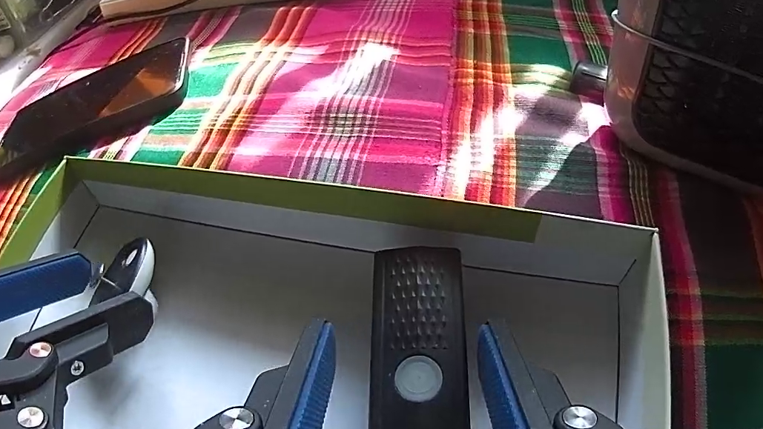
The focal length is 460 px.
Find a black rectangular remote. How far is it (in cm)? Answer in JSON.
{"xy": [420, 417], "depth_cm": 11.1}
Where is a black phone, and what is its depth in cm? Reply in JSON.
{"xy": [131, 92], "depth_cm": 23.5}
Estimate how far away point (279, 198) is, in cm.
15.3
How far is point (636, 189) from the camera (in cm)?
18.0
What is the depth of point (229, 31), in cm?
28.9
